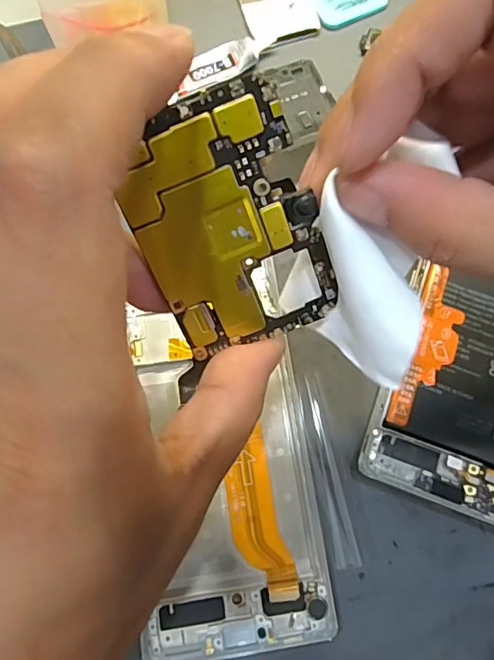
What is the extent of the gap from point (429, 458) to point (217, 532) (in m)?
0.091

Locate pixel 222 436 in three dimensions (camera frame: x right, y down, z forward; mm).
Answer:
(-6, 25, 116)

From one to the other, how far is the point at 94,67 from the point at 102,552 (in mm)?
71

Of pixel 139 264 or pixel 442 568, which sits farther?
pixel 442 568

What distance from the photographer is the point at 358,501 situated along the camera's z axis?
197 mm

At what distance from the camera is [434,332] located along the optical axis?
209 mm

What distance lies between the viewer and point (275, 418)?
0.204 m

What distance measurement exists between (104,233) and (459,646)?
20.4 cm

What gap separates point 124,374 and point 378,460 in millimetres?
152

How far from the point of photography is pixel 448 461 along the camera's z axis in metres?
0.197

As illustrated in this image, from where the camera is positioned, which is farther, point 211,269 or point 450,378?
point 450,378

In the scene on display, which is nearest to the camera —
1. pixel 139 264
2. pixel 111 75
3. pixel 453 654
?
pixel 111 75

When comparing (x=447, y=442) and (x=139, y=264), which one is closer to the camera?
(x=139, y=264)

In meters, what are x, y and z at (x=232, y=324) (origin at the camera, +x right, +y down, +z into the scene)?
(-0.004, -0.001, 0.131)

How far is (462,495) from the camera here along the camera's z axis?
192 millimetres

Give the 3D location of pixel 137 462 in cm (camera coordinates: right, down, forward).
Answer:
(-1.7, 2.1, 7.7)

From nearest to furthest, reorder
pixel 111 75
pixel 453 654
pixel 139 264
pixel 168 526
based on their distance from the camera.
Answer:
pixel 111 75
pixel 168 526
pixel 139 264
pixel 453 654

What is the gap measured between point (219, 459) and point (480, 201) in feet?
0.269

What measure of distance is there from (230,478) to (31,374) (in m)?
0.144

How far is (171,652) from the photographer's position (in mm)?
177

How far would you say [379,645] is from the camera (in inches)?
7.24

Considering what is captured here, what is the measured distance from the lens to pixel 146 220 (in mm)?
116

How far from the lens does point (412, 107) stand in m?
0.099
